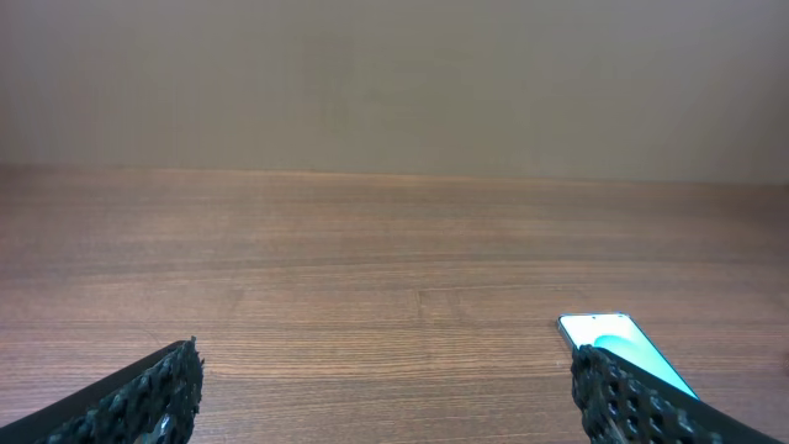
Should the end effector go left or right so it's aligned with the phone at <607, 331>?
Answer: Right
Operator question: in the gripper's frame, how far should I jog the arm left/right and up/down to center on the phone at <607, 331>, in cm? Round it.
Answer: Right 18cm, then down 16cm
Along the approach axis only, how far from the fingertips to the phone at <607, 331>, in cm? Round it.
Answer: 20cm
